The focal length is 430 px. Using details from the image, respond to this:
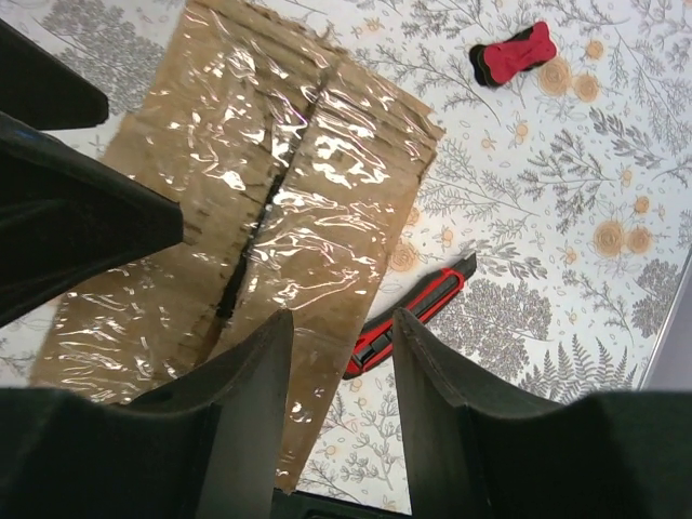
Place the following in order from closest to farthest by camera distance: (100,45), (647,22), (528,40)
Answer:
(100,45) → (528,40) → (647,22)

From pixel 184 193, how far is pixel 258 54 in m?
0.057

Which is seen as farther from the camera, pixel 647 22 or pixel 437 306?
pixel 647 22

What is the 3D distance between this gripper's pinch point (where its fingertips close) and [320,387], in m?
0.035

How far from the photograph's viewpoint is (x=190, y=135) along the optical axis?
151 millimetres

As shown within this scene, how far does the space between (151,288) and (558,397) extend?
0.453 metres

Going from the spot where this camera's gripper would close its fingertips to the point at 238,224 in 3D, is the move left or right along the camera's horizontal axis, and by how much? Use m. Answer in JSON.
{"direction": "left", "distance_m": 0.039}

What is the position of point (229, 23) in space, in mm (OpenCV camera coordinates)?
(-42, -86, 151)

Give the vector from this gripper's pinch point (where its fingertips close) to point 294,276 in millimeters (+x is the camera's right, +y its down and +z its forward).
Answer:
(-18, -15, 13)

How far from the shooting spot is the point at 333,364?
16.8cm

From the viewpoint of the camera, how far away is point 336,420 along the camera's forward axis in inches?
15.90

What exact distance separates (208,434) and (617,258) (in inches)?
20.22

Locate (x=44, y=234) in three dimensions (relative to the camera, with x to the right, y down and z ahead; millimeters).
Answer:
(-69, -7, 96)

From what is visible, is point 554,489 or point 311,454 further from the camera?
point 311,454

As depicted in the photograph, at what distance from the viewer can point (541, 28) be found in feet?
1.284

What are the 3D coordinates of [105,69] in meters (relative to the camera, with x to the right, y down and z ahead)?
(-0.190, -0.153, 0.331)

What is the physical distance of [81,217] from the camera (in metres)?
0.100

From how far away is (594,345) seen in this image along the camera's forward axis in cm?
46.6

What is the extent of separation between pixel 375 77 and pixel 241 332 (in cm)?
11.0

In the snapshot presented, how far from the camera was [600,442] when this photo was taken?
0.110 ft

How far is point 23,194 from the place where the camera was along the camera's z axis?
0.288 feet

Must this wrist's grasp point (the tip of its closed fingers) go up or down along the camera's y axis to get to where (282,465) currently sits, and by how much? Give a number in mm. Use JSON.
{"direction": "down", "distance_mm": 58}

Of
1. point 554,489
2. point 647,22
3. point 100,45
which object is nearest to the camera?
point 554,489

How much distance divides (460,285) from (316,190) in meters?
0.274

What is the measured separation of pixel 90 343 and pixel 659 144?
55.8cm

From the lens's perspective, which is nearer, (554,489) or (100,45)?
(554,489)

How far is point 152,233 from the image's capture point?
11.7 cm
